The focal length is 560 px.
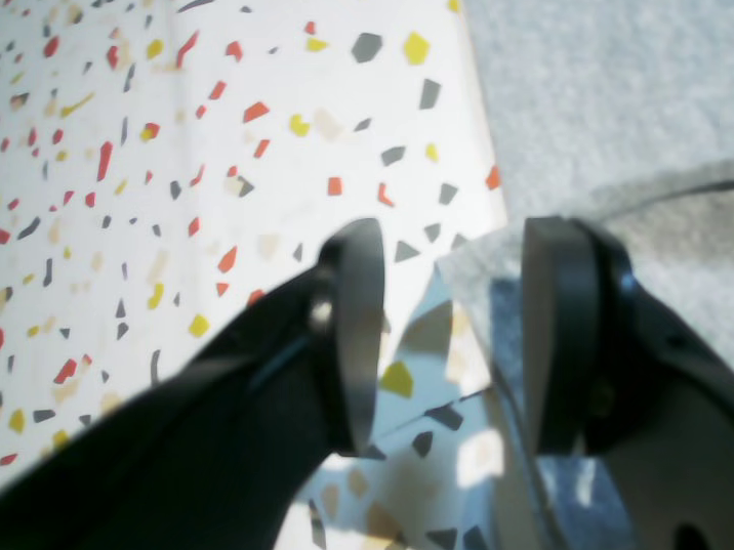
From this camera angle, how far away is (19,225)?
353 millimetres

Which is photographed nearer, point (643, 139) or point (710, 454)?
point (710, 454)

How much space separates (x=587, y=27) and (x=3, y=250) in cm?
33.7

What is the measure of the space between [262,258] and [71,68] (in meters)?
0.212

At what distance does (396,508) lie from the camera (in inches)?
6.86

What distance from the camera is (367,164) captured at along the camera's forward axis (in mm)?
213

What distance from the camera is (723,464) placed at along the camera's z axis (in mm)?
60

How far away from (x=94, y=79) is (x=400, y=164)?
22.2 centimetres

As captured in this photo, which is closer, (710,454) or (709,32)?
(710,454)

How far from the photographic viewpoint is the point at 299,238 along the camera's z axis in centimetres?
22.4

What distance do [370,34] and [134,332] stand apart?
16.6cm

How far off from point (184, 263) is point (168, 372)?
47mm

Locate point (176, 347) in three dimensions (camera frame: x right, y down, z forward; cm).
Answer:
(-7.8, 3.1, 25.2)

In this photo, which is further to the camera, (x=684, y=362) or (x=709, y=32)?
(x=709, y=32)

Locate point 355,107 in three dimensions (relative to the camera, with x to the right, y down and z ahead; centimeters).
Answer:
(-0.3, -6.5, 22.3)

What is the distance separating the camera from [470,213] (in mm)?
182

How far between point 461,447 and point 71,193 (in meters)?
0.262

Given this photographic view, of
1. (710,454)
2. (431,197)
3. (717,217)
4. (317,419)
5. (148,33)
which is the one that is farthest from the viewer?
(148,33)

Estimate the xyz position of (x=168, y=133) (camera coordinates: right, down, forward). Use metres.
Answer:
(-0.092, -0.067, 0.290)

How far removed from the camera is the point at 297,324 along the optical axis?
3.52 inches

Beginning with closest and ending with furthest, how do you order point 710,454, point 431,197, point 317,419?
point 710,454
point 317,419
point 431,197

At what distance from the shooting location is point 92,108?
0.336m

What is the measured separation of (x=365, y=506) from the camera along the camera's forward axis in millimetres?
181
